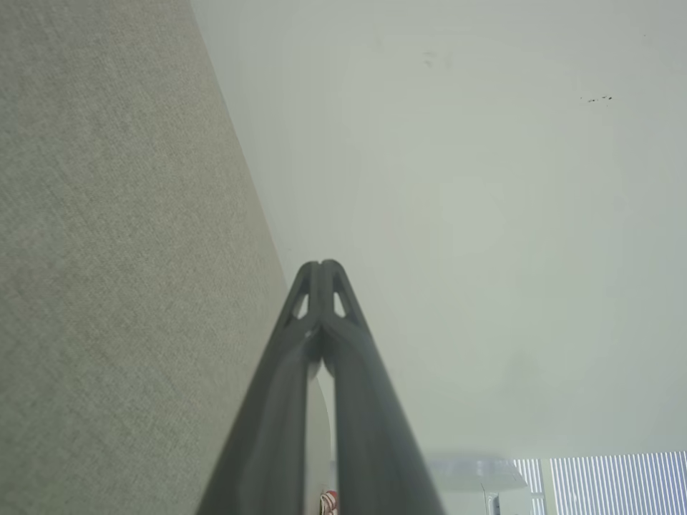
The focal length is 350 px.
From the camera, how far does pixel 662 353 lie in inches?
34.33

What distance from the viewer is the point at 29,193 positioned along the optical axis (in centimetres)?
14.0

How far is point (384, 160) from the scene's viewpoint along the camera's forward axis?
602mm

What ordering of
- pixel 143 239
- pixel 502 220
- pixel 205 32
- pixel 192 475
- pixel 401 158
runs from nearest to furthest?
pixel 143 239 < pixel 192 475 < pixel 205 32 < pixel 401 158 < pixel 502 220

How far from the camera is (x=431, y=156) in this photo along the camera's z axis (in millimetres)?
597

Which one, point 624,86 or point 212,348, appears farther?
point 624,86

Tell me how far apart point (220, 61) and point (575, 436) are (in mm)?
1254

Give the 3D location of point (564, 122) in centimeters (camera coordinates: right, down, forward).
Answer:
(35.9, -21.9, 56.1)

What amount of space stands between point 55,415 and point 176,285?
102 mm

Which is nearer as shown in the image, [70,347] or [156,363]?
[70,347]

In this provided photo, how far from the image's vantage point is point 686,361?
2.785ft

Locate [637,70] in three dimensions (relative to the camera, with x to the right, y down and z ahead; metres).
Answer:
(0.446, -0.283, 0.510)

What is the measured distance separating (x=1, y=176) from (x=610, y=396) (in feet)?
3.968

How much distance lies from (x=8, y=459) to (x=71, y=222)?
9.9 cm

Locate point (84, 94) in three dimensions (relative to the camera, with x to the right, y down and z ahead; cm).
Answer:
(-13.3, -8.4, 17.2)

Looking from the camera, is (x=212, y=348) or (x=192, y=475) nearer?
(x=192, y=475)

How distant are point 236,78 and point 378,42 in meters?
0.219

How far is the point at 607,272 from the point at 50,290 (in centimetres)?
90.6

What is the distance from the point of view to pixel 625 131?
0.566 m

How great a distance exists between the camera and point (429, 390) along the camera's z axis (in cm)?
99.4

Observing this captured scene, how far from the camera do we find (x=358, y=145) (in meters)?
0.586

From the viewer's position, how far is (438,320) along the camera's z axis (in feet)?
2.724

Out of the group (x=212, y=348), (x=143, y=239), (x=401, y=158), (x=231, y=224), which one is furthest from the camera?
(x=401, y=158)
